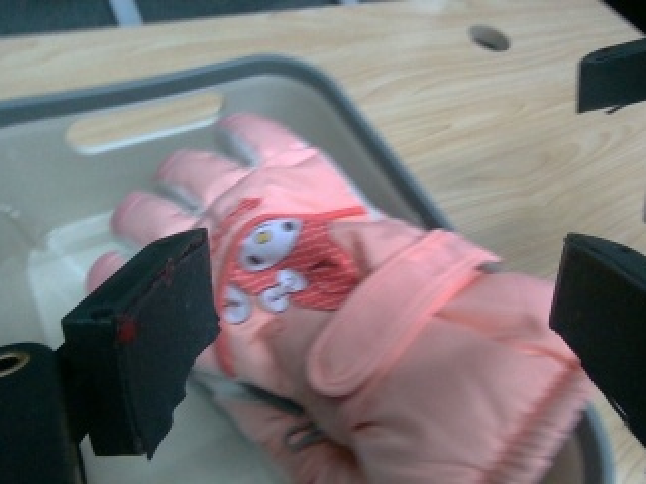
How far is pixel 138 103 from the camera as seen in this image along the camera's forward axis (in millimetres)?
226

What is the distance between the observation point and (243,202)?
18.4cm

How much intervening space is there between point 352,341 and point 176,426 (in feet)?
0.383

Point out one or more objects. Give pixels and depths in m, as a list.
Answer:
- top glove [370,303]: 0.160 m

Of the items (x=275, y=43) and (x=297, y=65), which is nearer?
(x=297, y=65)

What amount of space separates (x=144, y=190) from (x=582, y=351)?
25.7 cm

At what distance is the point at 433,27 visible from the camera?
1.560 feet

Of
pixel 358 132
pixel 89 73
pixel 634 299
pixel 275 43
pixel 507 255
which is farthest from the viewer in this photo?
pixel 275 43

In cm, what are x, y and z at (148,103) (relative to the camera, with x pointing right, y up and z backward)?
(-9.0, 7.2, -23.1)

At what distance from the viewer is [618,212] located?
36.5 cm

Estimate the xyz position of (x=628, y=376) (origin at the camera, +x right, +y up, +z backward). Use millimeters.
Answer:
(54, -24, -74)

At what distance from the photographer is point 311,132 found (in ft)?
0.905

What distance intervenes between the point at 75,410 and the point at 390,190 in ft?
0.609

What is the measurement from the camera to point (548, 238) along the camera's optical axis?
1.096 ft

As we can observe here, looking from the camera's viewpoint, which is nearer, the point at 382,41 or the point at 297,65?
the point at 297,65

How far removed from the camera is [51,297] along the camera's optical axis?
0.244 meters

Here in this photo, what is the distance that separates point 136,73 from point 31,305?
205mm

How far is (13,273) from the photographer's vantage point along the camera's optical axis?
235mm
